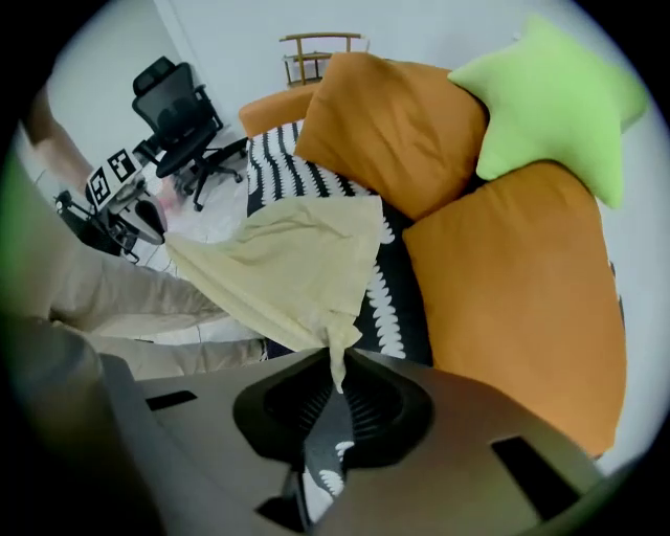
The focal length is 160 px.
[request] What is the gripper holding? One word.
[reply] Cloth
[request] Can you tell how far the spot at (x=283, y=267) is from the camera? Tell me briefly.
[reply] The camera is 31.1 cm from the spot at (x=283, y=267).
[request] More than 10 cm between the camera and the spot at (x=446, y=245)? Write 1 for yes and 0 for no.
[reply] 1
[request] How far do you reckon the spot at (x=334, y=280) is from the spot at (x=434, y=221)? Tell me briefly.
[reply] They're about 23.1 cm apart.
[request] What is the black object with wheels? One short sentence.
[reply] It is an office chair.
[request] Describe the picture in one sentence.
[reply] A gripper holds a pale yellow cloth over a sofa with orange cushions and a green star-shaped pillow, with chairs in the background and a person standing at the left.
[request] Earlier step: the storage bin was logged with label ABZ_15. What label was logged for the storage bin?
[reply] Label ABZ_15
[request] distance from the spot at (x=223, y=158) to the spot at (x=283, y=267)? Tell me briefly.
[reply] It comes to 180.0 cm.
